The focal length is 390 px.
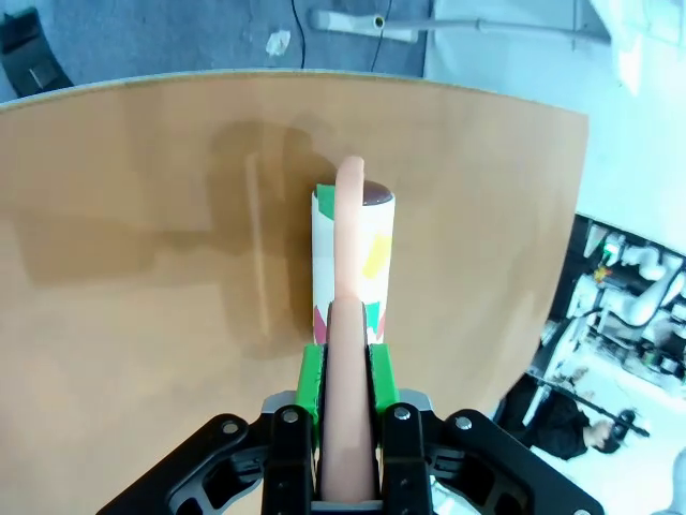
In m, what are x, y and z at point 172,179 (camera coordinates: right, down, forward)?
(-0.071, -0.035, 0.150)

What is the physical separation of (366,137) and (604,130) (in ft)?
4.05

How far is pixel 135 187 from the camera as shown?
14.0 centimetres

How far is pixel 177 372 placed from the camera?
183mm

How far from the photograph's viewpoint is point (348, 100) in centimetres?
20.1

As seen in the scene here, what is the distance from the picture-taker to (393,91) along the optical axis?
0.22 meters

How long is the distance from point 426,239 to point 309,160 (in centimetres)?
14.1

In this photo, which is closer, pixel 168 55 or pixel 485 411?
pixel 485 411

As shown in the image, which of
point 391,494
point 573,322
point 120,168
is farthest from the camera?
point 573,322

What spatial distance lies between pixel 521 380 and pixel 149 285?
206.3 cm

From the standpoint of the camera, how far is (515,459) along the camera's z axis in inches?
3.37

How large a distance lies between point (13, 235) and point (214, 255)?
9.4 centimetres

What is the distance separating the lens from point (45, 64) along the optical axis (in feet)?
1.88

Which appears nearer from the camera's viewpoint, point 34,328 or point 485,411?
point 34,328

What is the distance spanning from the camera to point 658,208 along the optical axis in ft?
3.17

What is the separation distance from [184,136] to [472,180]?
0.26 meters

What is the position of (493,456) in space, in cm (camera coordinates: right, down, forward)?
(4.0, 5.0, 8.8)

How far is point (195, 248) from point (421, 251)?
0.19 meters

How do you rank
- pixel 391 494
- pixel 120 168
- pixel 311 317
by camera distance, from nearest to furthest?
1. pixel 391 494
2. pixel 120 168
3. pixel 311 317

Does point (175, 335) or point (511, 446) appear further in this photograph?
point (175, 335)

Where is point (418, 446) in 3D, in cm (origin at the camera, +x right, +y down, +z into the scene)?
(2.0, 4.7, 9.2)

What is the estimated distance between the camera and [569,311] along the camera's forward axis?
5.114ft

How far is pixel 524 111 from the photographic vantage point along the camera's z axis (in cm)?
36.8
